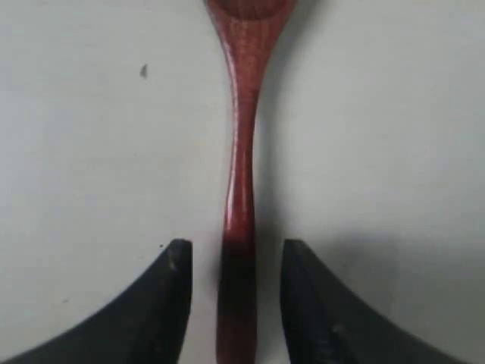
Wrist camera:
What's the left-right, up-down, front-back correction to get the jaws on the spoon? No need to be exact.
0 centimeters to the right, 7 centimeters up, 3 centimeters forward.
